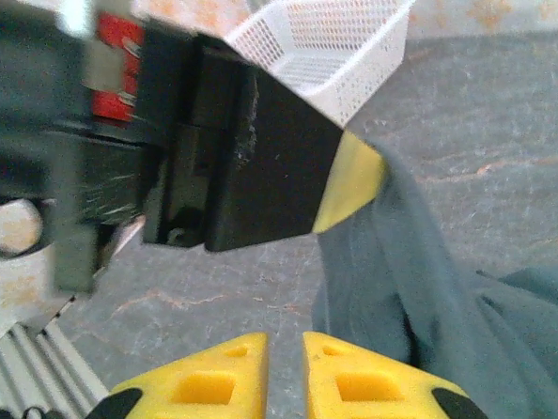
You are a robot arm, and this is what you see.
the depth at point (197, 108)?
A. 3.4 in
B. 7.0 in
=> A
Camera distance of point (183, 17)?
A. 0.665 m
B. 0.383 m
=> A
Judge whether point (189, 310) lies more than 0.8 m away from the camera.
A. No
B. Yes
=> A
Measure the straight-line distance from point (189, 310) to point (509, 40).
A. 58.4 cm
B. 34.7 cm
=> A
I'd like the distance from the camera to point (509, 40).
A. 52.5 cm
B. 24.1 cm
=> A
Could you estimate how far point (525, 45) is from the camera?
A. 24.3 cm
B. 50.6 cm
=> B
